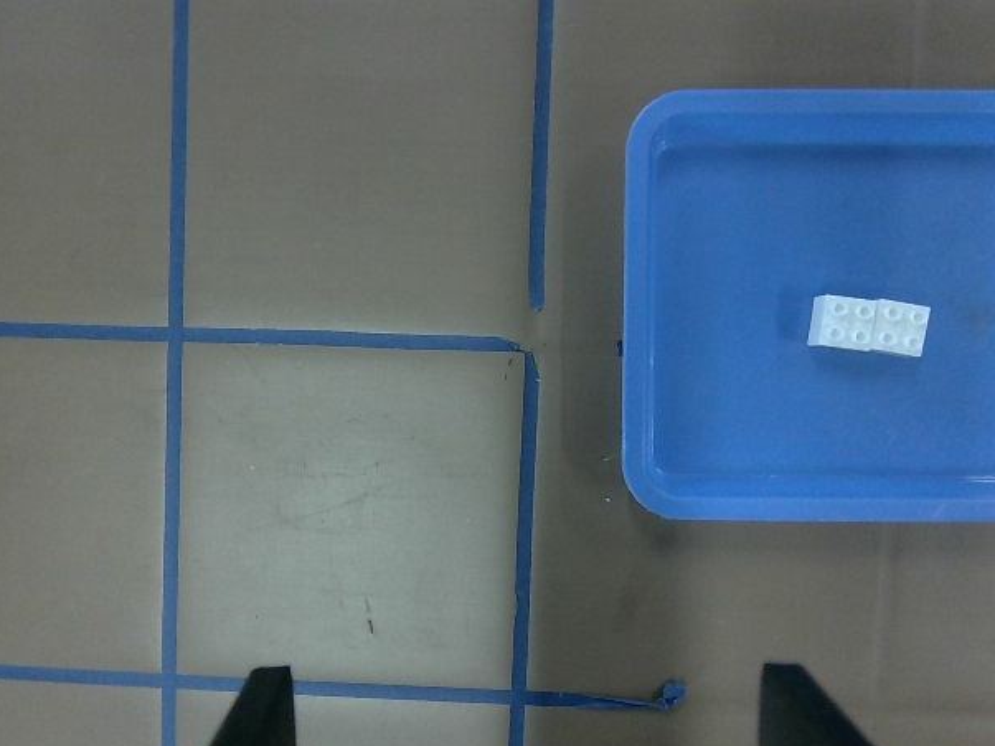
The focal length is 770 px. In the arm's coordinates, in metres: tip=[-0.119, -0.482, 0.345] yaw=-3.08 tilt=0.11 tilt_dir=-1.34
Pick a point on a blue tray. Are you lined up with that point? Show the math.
Blue tray: pixel (773, 198)
Spot straight below the gripper: (504, 480)
Gap right in the image ≈ 0.179 m
Gap up in the image ≈ 0.181 m
Image right, in the arm's axes = (cos(yaw), sin(yaw)) = (cos(-3.08), sin(-3.08)) = (-0.998, -0.062)
Image up, in the arm's axes = (-sin(yaw), cos(yaw)) = (0.062, -0.998)
Move = gap right × image right + gap up × image up = 0.179 × (-0.998, -0.062) + 0.181 × (0.062, -0.998) = (-0.167, -0.192) m
Target = tip + move = (-0.119, -0.482) + (-0.167, -0.192) = (-0.286, -0.674) m
Distance to move = √((-0.167)² + (-0.192)²) = 0.254 m
Lined up (within 0.02 m)? 0.254 ≥ 0.02, so no
